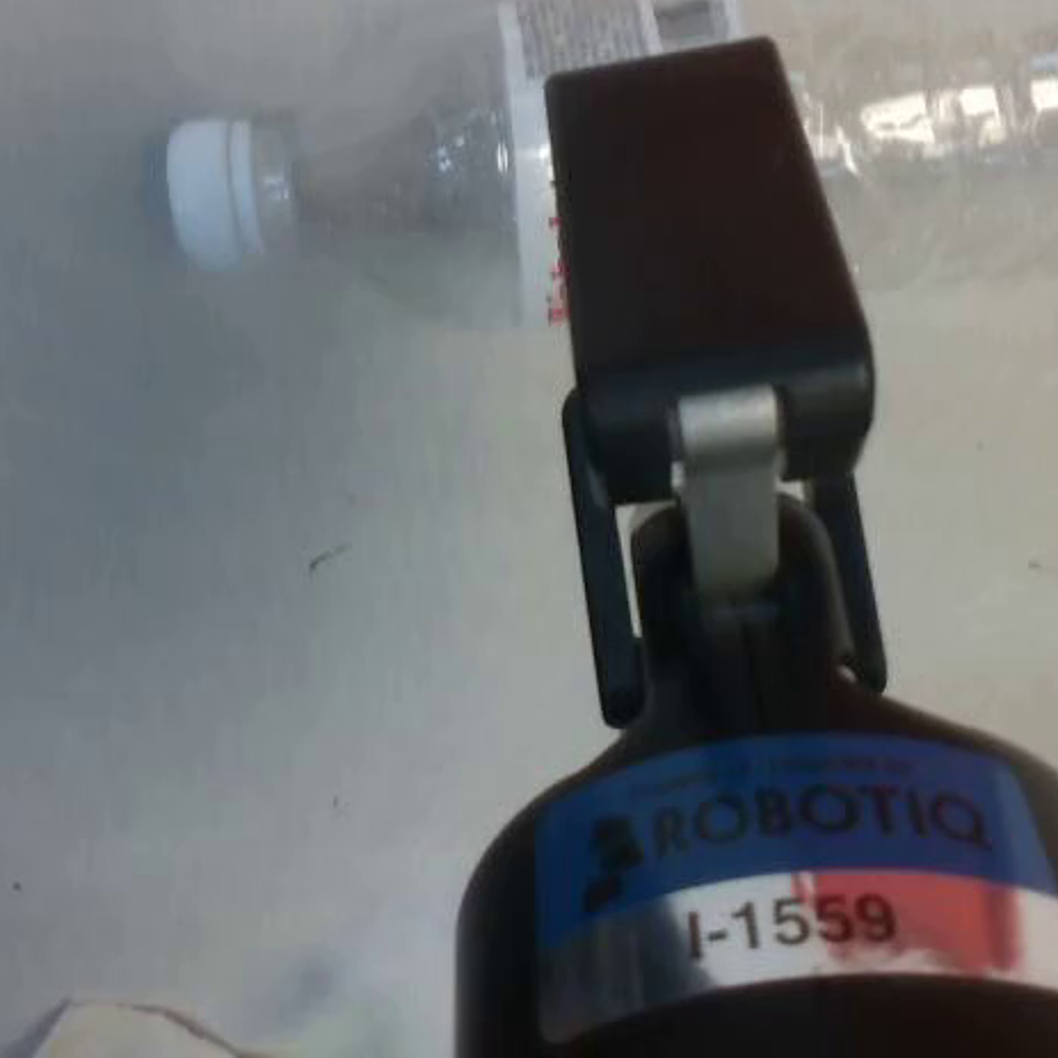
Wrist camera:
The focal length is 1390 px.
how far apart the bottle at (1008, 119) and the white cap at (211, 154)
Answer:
~6.4 in
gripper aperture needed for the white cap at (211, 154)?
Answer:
About 0.7 in across.
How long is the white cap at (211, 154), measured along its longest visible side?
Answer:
Estimated 1.3 in.
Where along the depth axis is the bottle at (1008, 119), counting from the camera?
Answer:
Around 10.8 in.
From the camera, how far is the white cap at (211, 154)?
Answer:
Roughly 11.6 in from the viewpoint.
